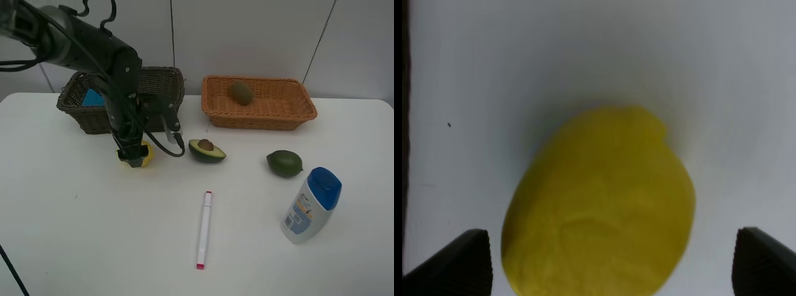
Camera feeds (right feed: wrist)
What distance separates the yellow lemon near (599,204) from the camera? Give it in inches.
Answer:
4.8 in
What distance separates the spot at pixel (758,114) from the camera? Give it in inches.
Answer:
6.2 in
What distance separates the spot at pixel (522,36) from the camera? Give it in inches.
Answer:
6.6 in
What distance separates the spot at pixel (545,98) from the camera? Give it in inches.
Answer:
7.0 in
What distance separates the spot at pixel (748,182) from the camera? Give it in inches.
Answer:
6.7 in
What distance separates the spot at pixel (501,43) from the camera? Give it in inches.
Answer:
6.8 in
